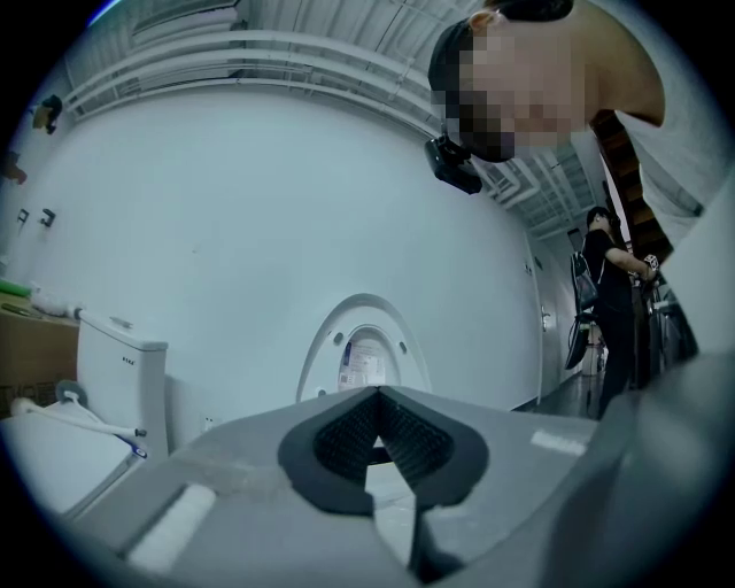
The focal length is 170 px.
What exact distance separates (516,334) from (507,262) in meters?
0.636

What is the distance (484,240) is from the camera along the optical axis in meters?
1.185

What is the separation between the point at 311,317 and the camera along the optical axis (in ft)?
1.945

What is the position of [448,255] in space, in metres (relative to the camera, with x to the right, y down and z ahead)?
(0.461, -0.252, 0.951)

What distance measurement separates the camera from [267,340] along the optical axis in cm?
51.9

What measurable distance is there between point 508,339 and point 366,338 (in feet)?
3.702

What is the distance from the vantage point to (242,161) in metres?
0.599

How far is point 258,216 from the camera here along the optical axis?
0.591m

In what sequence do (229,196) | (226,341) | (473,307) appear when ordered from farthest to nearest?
(473,307)
(229,196)
(226,341)

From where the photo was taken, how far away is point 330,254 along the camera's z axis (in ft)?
2.203

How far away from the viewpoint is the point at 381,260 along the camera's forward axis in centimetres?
75.8

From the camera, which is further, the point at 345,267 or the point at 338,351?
the point at 345,267

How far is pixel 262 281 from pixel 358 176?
0.744 m

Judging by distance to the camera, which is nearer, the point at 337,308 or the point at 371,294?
the point at 337,308

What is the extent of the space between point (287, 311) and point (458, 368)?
0.839m

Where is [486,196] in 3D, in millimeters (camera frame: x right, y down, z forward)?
(1209, -1056, 1449)

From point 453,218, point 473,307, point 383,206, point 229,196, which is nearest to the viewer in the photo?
point 229,196

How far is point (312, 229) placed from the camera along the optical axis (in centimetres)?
66.7

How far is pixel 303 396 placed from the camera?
37.4cm

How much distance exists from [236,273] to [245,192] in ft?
1.257

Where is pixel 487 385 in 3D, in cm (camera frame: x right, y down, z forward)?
(71.6, 53.1, 87.1)

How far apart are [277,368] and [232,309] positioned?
9.84 inches

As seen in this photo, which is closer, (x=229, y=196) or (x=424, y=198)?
(x=229, y=196)
